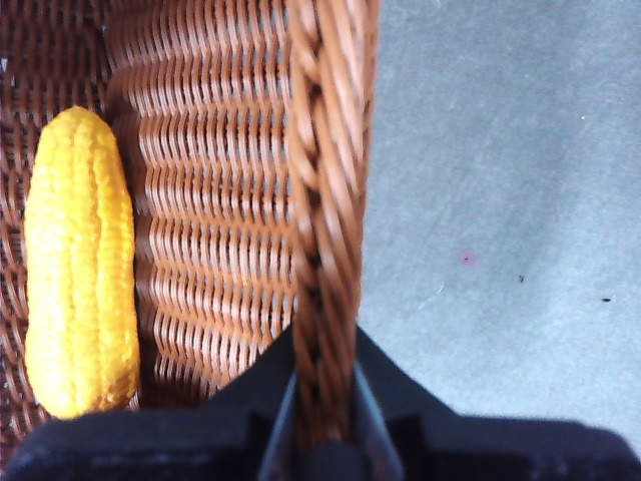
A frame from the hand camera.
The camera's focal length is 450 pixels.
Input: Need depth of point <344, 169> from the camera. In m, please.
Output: 0.089 meters.
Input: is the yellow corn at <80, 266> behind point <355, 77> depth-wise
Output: Yes.
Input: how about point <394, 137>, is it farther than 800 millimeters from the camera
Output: No.
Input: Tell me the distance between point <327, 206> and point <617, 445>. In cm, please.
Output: 6.0 centimeters.
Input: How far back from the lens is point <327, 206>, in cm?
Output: 9.1 centimeters.
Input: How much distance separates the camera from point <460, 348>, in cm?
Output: 32.0 centimeters.
